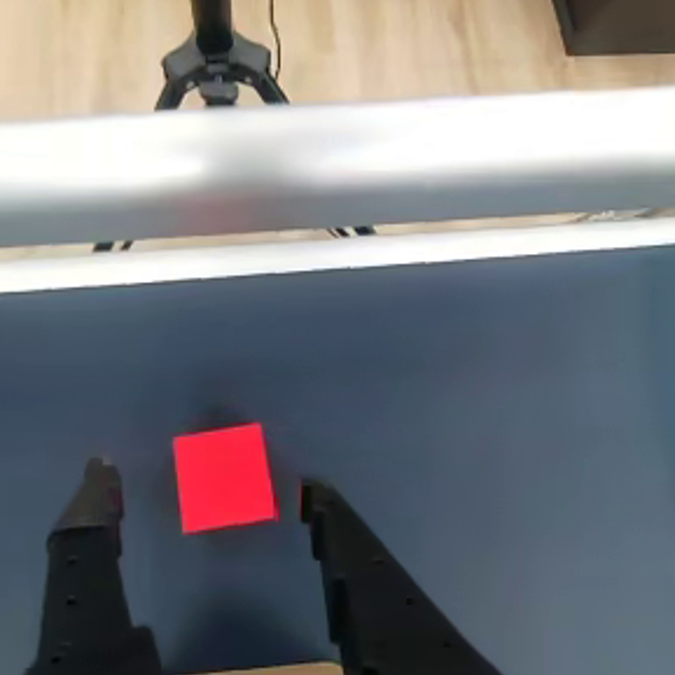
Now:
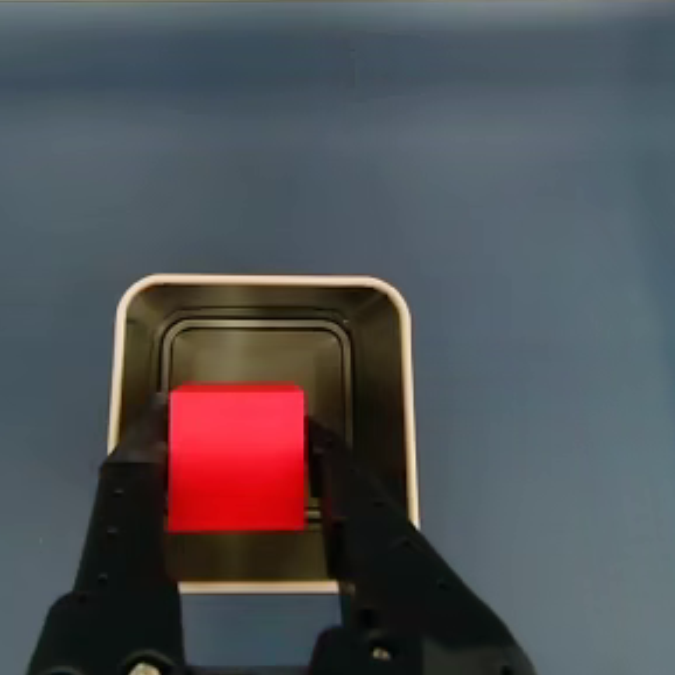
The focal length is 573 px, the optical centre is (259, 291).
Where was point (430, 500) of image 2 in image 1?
out of view
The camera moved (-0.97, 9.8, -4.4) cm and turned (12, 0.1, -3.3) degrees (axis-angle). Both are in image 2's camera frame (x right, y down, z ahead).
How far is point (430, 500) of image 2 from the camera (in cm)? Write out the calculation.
Same point in image 1: out of view, so can't triangulate
Depth by eye ≈ 20.4 cm
